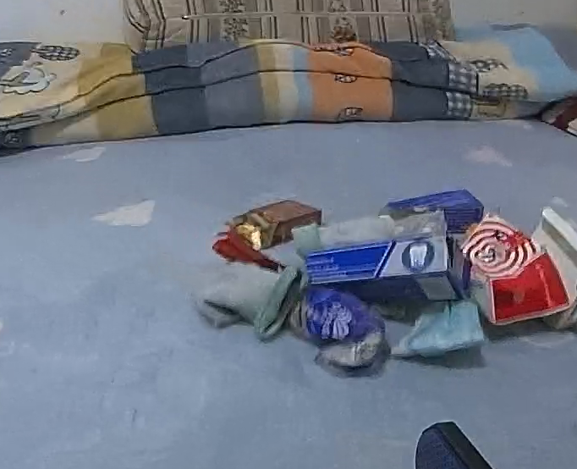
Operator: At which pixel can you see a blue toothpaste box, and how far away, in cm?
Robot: <377, 256>, 39.8 cm
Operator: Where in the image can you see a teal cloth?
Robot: <445, 328>
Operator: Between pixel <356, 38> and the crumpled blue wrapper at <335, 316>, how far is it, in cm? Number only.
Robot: 94.4
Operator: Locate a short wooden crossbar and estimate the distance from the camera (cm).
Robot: short wooden crossbar not found
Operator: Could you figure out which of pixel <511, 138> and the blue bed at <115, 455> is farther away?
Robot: pixel <511, 138>
